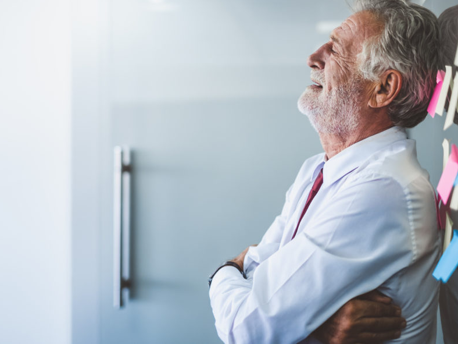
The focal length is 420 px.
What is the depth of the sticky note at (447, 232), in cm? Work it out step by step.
Opposite edges: (446, 213), (443, 251)
Actual size ≈ 7.2 cm
Apparent size = √((446 − 443)² + (251 − 213)²) = 38 px
Depth = focal length × actual size ÷ apparent size = 420 × 7.2 ÷ 38 = 79.6 cm
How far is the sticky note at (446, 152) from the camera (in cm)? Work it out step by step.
Opposite edges: (444, 138), (445, 166)
Actual size ≈ 5.7 cm
Apparent size = √((445 − 444)² + (166 − 138)²) = 28 px
Depth = focal length × actual size ÷ apparent size = 420 × 5.7 ÷ 28 = 85.5 cm
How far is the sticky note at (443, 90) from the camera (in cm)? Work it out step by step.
Opposite edges: (450, 66), (439, 115)
Actual size ≈ 10.3 cm
Apparent size = √((450 − 439)² + (115 − 66)²) = 50 px
Depth = focal length × actual size ÷ apparent size = 420 × 10.3 ÷ 50 = 86.5 cm
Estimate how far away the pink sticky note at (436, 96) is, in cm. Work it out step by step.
Opposite edges: (441, 70), (430, 115)
Actual size ≈ 10.3 cm
Apparent size = √((441 − 430)² + (115 − 70)²) = 46 px
Depth = focal length × actual size ÷ apparent size = 420 × 10.3 ÷ 46 = 94.0 cm
